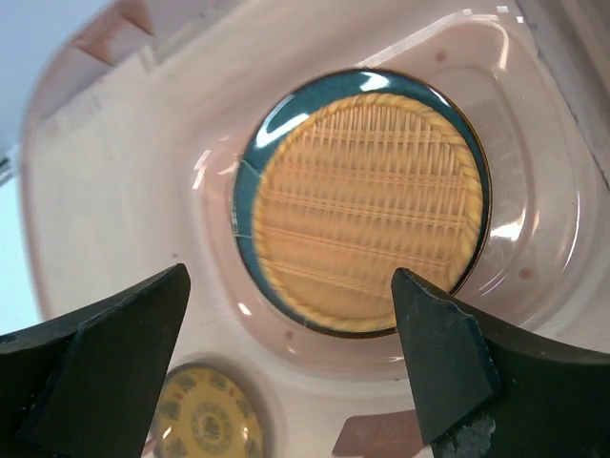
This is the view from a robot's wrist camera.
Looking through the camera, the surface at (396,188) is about 0.27 meters away.
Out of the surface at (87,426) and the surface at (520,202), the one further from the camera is the surface at (520,202).
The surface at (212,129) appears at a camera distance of 0.40 meters.
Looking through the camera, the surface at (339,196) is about 0.29 meters away.
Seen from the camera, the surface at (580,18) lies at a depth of 0.26 meters.
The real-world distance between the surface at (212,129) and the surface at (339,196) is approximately 0.19 meters.
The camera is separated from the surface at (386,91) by 0.28 meters.
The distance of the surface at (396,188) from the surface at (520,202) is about 0.10 meters.
